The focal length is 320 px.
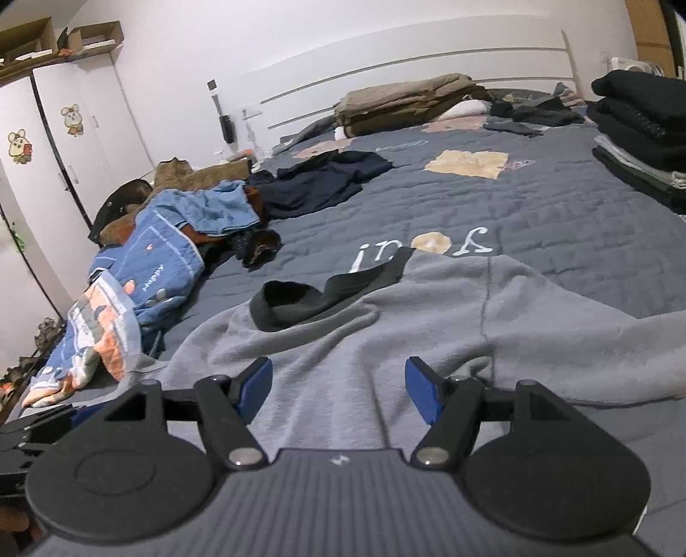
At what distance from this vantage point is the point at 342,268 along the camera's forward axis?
1.488 ft

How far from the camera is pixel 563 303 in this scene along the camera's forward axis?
0.27m

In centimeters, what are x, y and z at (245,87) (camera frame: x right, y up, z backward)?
(-55.7, 119.7, -158.3)

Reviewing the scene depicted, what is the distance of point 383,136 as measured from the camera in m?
1.14

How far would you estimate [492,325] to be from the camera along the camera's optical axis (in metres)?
0.27

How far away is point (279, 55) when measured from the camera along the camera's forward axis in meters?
1.44

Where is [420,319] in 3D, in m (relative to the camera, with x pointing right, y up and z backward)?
(0.084, -0.032, -0.320)

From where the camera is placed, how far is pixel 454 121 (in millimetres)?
1086

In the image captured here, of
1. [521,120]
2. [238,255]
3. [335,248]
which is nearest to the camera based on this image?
[335,248]

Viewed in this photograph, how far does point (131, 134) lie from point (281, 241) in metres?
2.29

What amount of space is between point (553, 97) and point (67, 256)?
283.8 cm

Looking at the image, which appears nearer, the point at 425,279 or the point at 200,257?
the point at 425,279

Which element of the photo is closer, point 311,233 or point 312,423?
point 312,423

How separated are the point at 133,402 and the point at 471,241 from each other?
1.410ft

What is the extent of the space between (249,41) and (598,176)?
73.98 inches

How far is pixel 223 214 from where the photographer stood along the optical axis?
0.62 meters

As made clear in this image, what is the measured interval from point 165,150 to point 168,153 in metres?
0.04

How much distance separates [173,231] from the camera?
60.2cm

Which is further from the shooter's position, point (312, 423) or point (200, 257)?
point (200, 257)

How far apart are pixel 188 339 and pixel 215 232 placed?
312 millimetres

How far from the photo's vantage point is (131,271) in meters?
0.59

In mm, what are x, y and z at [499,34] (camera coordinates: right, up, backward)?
(792, 1251, -1053)

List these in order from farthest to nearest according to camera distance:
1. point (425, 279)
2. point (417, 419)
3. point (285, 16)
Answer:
point (285, 16) > point (425, 279) > point (417, 419)
